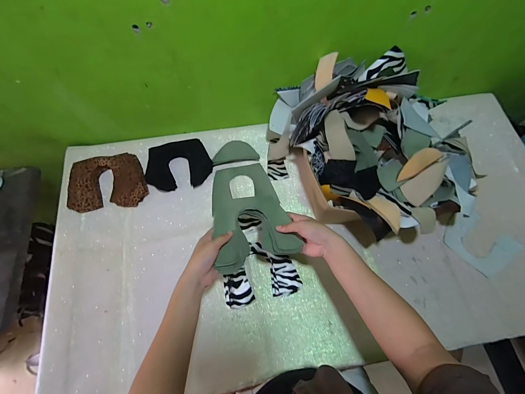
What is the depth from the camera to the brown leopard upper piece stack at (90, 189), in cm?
63.5
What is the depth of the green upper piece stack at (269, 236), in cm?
51.7
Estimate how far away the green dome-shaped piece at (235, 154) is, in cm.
67.4
